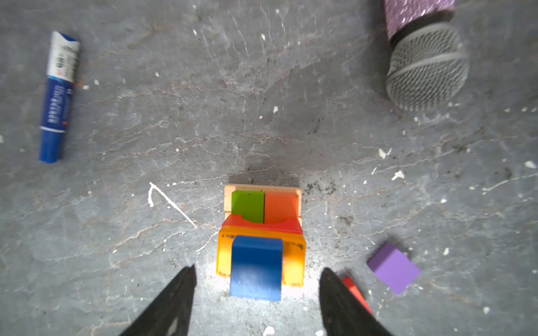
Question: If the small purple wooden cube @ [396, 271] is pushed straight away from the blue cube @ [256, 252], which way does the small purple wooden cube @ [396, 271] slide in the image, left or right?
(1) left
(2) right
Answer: 2

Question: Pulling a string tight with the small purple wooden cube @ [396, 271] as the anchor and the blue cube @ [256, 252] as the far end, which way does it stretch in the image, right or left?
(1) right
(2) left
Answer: 2

